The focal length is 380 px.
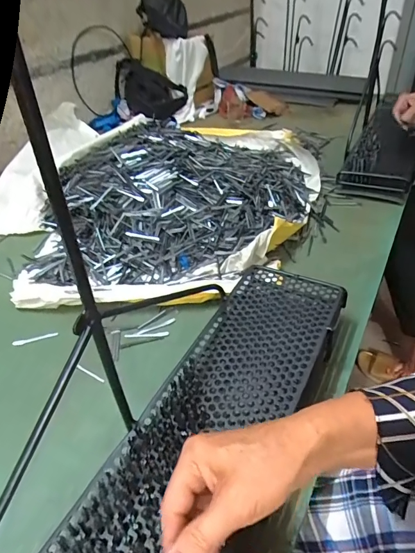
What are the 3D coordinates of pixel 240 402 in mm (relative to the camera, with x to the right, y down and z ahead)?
(36, 139, 419)

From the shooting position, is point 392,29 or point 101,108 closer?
point 101,108

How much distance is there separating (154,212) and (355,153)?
18.87 inches

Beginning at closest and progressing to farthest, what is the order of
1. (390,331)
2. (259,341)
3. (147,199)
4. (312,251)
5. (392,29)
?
1. (259,341)
2. (312,251)
3. (147,199)
4. (390,331)
5. (392,29)

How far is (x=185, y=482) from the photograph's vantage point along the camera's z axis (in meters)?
0.264

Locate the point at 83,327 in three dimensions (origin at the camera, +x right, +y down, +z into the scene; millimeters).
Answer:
(-97, 39, 295)

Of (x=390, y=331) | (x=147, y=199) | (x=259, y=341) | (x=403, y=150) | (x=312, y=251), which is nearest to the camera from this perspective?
(x=259, y=341)

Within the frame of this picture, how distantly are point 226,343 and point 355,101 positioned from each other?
134.5 cm

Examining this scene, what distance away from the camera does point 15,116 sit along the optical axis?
43.60 inches

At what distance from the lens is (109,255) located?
0.727 metres

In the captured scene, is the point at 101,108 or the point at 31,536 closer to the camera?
the point at 31,536

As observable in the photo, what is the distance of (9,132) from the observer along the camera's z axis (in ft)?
3.746

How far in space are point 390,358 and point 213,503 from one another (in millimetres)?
1102

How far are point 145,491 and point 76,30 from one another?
4.498ft

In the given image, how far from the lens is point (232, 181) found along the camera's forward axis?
2.731 ft

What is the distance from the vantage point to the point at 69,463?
441mm

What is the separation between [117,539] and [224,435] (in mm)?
139

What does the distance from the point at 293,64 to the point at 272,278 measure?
228.9 centimetres

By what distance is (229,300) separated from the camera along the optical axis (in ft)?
1.773

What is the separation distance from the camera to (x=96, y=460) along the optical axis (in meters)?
0.449

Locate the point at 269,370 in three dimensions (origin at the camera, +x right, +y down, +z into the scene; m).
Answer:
(0.072, 0.110, 0.447)

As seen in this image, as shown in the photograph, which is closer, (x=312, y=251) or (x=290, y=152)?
(x=312, y=251)

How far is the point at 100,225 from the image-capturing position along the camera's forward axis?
77.5 centimetres
